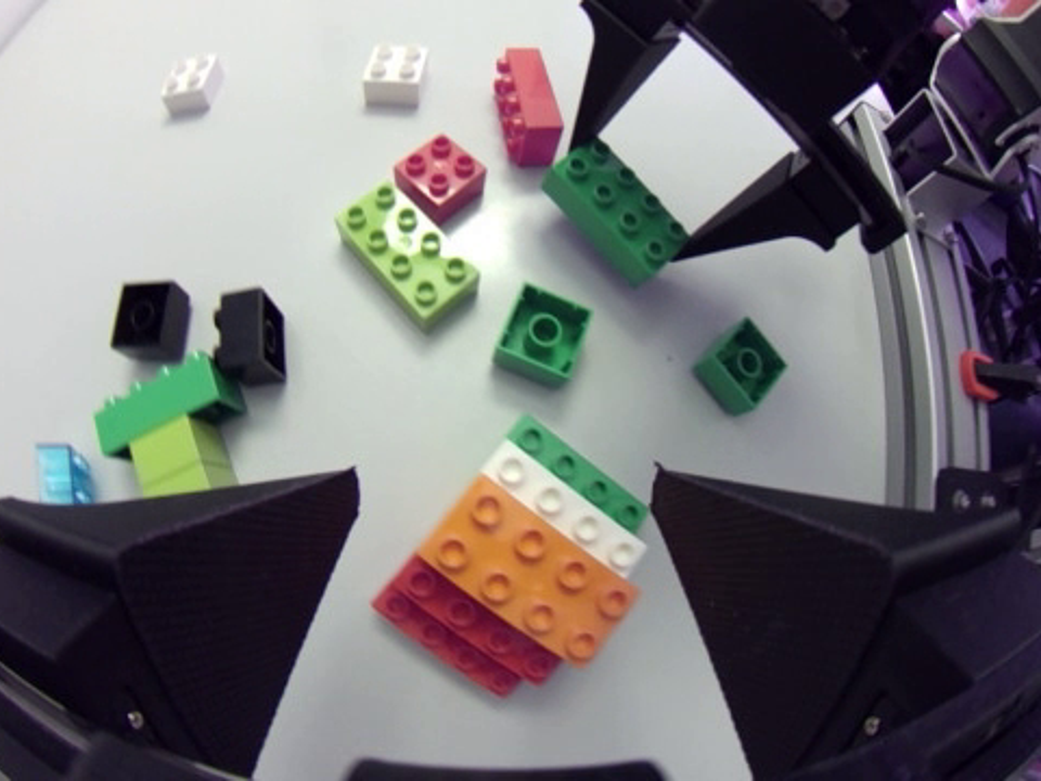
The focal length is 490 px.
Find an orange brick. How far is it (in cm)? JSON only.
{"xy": [512, 562], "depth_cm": 13.3}
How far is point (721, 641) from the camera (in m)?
0.074
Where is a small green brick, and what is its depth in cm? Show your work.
Position in the image: (391, 237)
Edges: (379, 279), (435, 228)
Size in the image = √((435 − 379)² + (279 − 228)²) = 76 px
Physical size ≈ 3.2 cm
Depth = focal length × physical size / size in the image = 490 × 3.2 / 76 = 20.6 cm
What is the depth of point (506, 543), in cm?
13.5
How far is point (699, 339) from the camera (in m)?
0.225
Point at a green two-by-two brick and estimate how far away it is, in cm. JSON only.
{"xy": [556, 458], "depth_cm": 17.7}
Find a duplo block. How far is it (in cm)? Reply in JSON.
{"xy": [595, 187], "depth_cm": 19.5}
